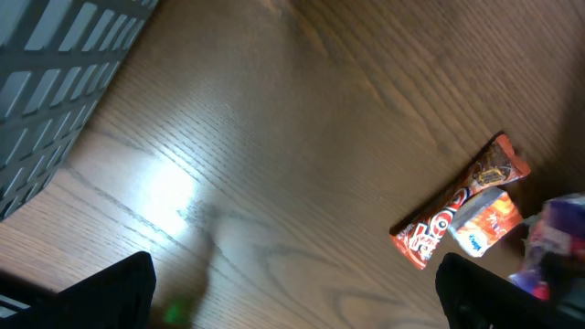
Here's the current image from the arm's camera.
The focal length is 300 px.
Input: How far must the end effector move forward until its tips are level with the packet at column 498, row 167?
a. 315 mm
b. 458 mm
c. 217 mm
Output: c. 217 mm
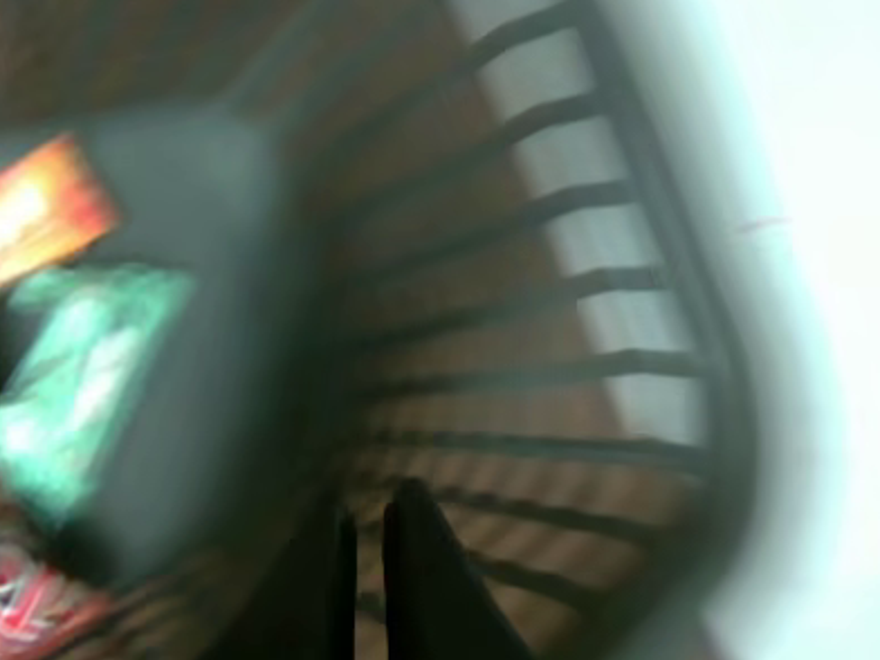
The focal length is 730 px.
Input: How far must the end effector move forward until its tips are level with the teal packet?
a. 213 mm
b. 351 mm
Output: a. 213 mm
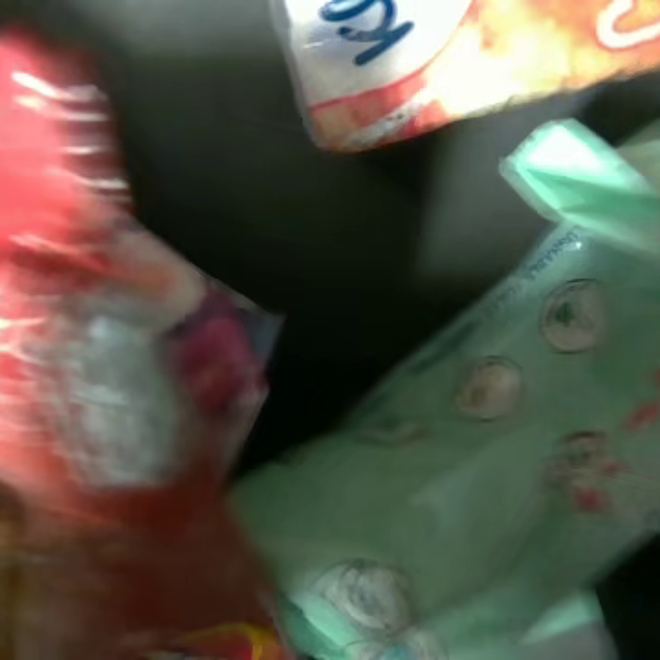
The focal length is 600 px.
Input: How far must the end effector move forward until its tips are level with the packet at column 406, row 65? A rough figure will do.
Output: 10 mm
